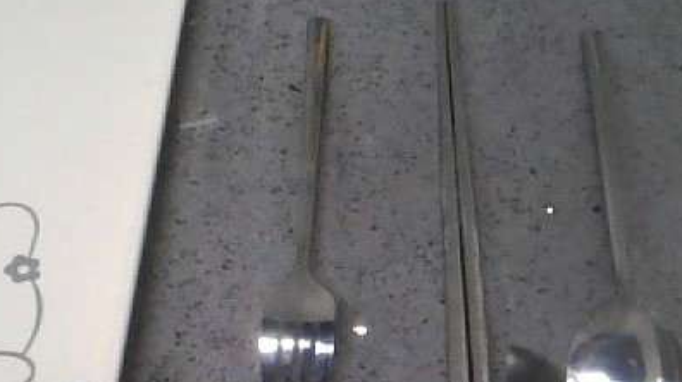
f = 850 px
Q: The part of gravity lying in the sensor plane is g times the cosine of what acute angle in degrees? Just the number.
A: 53
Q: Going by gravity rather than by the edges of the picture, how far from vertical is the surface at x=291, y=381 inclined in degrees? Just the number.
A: 87
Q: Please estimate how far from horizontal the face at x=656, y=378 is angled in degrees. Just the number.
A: 0
